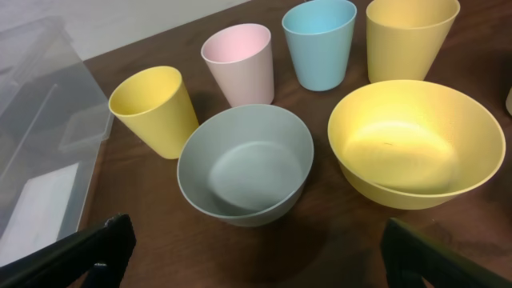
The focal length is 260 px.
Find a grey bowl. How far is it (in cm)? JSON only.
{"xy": [246, 161], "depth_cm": 27.3}
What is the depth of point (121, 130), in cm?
35.8
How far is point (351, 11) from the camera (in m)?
0.263
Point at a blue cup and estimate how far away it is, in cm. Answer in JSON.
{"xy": [318, 20], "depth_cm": 30.0}
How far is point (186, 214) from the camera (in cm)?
24.9
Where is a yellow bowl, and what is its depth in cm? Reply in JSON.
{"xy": [417, 138], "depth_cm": 24.3}
